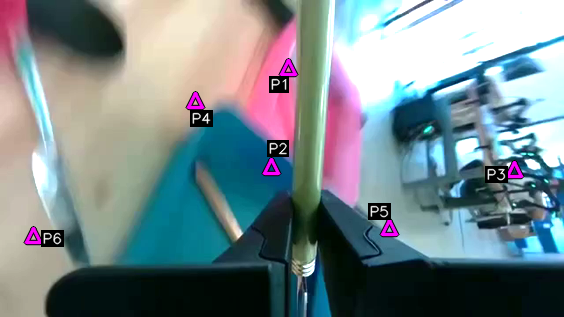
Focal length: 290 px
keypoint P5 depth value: 101in
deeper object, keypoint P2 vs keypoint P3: keypoint P3
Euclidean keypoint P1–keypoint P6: 15in
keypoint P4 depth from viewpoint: 13in
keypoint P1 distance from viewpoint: 18in
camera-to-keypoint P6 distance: 8in
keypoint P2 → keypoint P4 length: 4in
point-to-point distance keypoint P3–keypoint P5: 55in
